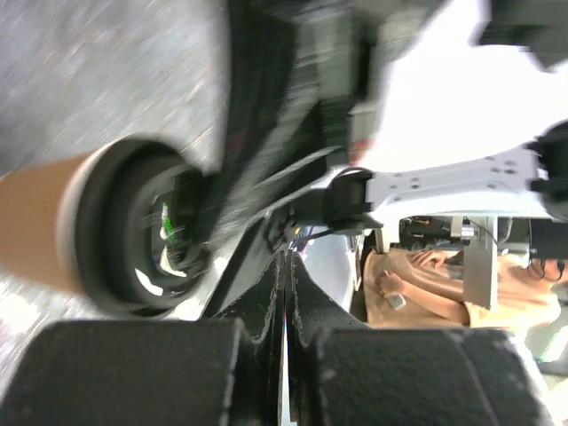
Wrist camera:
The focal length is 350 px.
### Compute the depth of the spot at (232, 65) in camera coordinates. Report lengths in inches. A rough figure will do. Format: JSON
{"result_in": 5}

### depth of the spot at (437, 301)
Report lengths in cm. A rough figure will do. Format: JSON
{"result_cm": 129}

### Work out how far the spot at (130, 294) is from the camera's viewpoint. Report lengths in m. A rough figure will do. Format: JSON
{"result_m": 0.14}

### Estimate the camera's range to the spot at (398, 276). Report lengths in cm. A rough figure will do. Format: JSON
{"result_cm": 145}

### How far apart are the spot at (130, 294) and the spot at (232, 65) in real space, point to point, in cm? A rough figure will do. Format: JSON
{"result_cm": 10}

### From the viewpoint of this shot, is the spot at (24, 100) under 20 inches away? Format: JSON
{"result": true}

